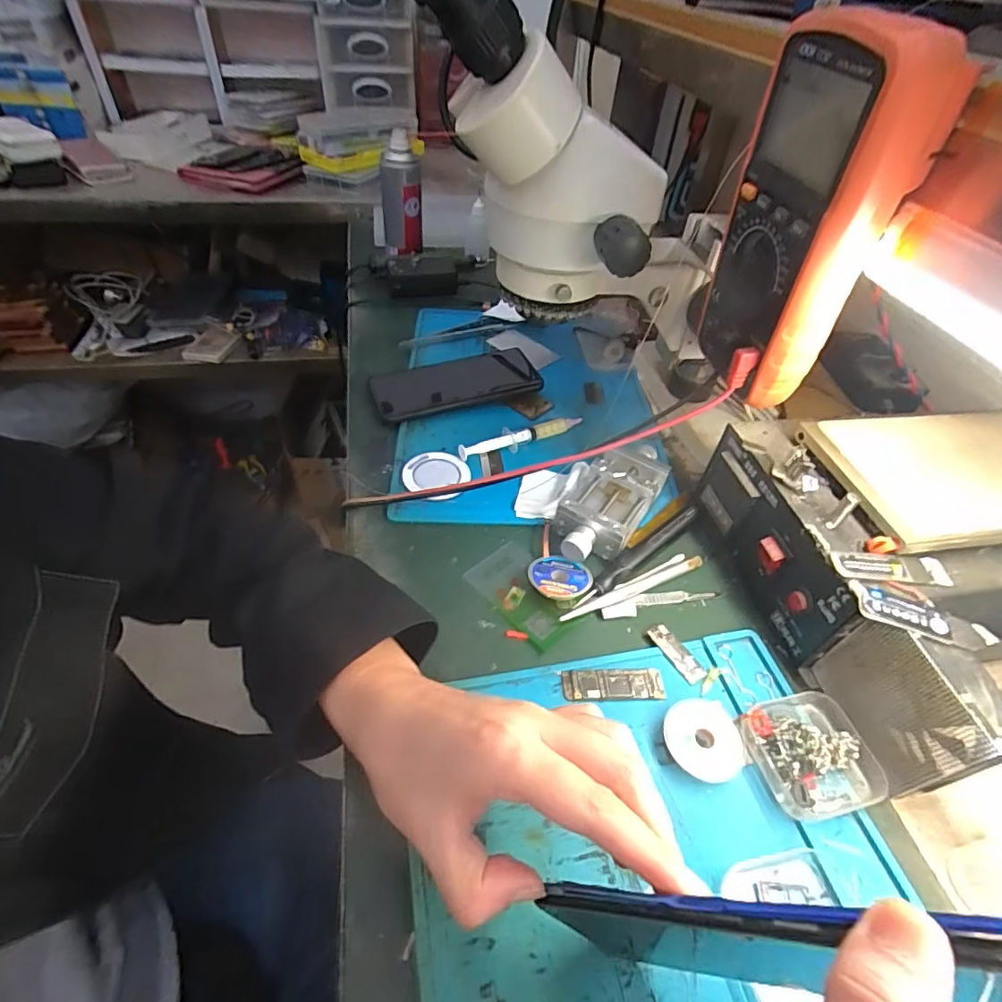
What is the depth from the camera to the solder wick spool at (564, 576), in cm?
38.9
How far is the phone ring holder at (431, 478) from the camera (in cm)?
46.4
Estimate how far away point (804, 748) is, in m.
0.297
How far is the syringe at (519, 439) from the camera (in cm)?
49.8
